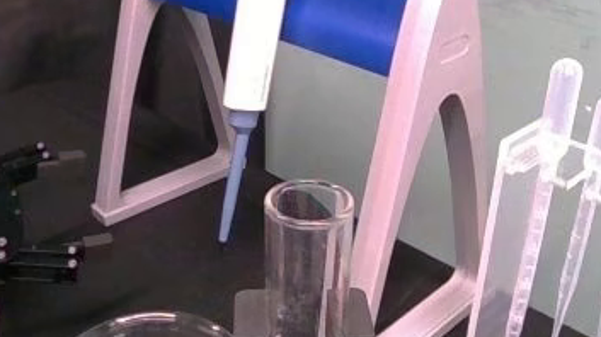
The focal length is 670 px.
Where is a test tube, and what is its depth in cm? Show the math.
Position in the image: (309, 211)
Edge pixels: (269, 314), (343, 314)
Span in pixels = 343 − 269 = 74 px
Physical span ≈ 1.5 cm
Distance from the camera = focal length × physical span / span in pixels = 670 × 1.5 / 74 = 13.6 cm
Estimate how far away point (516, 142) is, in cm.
34.2
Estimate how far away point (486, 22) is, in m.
0.778
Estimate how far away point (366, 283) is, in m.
0.393
